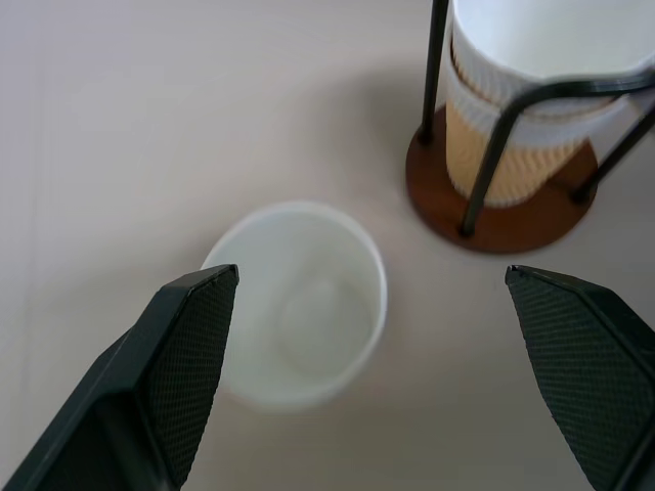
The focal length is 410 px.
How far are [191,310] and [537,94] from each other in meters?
0.128

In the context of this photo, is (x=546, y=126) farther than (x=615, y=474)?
Yes

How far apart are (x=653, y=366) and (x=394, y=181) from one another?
0.204m

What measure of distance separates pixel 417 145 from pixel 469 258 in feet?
0.247

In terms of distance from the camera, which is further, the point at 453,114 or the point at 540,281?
the point at 453,114

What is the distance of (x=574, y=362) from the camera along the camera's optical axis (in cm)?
7.6

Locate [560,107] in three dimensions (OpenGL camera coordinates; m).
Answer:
(0.081, 0.049, -0.140)

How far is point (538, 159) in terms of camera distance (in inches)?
6.85

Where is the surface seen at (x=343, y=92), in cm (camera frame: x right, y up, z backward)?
(1.1, 10.7, -27.8)

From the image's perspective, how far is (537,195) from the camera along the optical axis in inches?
8.85

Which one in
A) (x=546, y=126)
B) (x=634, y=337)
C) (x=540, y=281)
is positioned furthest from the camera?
(x=546, y=126)

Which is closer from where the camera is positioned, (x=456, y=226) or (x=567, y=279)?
(x=567, y=279)

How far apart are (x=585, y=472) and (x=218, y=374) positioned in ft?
0.243

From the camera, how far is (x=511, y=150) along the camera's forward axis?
0.557 feet

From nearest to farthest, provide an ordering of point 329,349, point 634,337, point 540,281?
point 634,337 → point 540,281 → point 329,349

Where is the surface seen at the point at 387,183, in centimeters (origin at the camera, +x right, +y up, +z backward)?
(3.8, 4.1, -25.6)

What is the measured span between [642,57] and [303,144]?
0.186 meters

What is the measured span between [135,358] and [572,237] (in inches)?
9.38

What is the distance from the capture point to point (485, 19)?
14.7cm

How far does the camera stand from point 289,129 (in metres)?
0.277

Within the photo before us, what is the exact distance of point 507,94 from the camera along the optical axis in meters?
0.147

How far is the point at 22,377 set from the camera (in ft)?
0.835

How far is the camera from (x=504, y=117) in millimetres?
144
